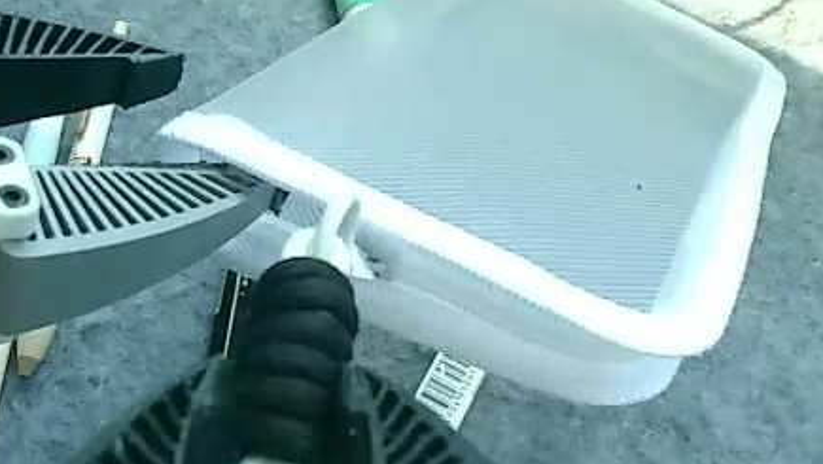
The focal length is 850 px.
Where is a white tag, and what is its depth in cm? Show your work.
Location: (449, 383)
Edges: (423, 377), (472, 401)
Size in pixels = √((472 - 423)² + (401 - 377)²) = 55 px
Real size ≈ 1.6 cm
Distance from the camera = focal length × real size / size in pixels = 850 × 1.6 / 55 = 24.7 cm
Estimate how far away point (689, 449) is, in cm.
25.4
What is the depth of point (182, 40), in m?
0.34
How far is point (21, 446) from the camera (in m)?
0.26
